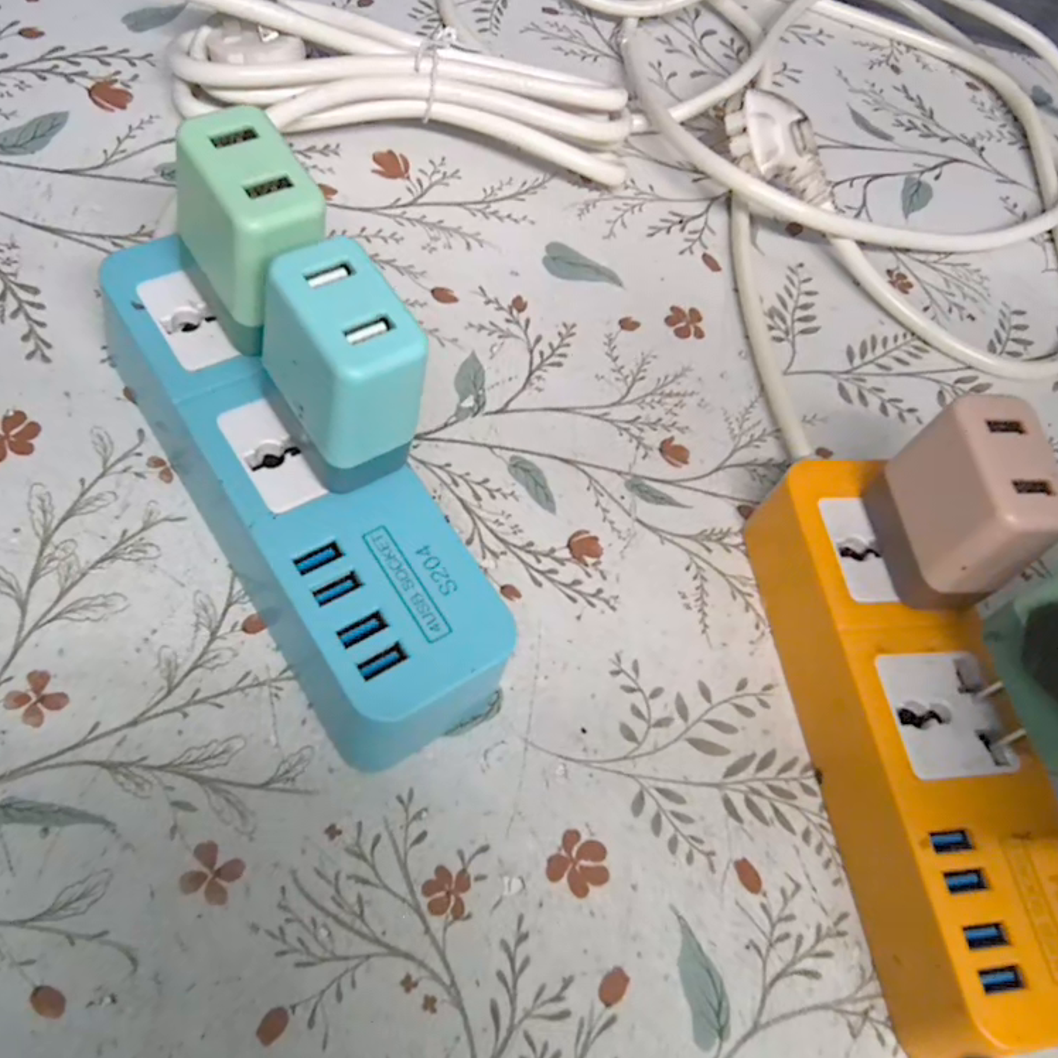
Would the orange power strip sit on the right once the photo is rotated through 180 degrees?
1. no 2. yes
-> 1
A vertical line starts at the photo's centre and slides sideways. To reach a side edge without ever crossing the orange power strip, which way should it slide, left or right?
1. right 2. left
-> 2
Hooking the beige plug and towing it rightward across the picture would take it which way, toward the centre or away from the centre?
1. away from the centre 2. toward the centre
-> 1
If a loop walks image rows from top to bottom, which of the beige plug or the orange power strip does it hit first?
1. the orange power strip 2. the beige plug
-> 2
